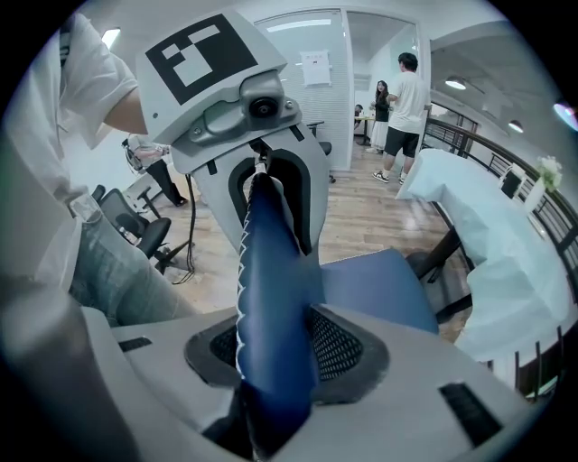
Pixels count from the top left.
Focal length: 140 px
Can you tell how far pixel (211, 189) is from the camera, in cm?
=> Pixel (211, 189) sits about 10.6 centimeters away.
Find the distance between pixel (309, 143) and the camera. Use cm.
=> The depth is 11.4 centimeters.
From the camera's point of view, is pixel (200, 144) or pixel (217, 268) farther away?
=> Looks like pixel (217, 268).
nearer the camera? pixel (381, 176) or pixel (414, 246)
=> Pixel (414, 246) is closer to the camera.
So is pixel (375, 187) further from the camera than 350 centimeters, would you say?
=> No.
